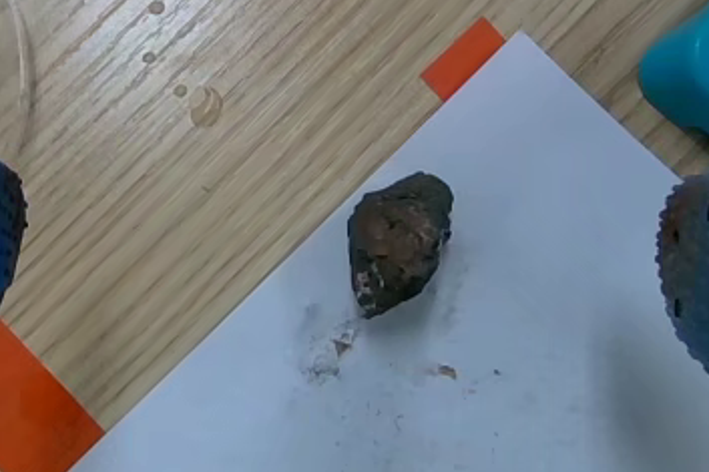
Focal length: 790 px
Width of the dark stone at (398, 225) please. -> Approximately 1.7 centimetres.
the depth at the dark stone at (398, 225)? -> Approximately 14.1 centimetres.
